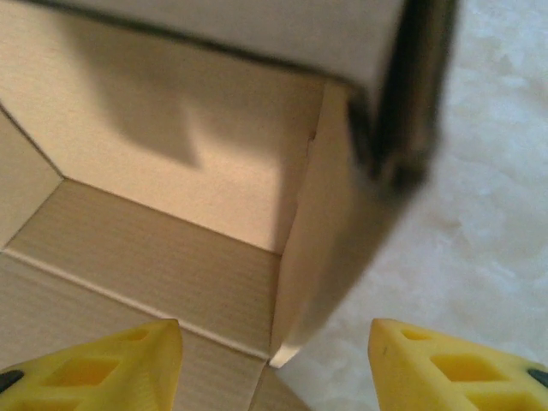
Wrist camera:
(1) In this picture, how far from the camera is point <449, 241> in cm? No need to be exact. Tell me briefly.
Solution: 18 centimetres.
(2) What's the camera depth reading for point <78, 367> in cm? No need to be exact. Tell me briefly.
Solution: Estimated at 7 centimetres.
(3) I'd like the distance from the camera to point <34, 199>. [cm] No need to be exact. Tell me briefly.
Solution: Close to 18 centimetres.
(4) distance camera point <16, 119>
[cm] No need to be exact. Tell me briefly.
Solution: About 15 centimetres.
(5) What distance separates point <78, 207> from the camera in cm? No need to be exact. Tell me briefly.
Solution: Roughly 18 centimetres.
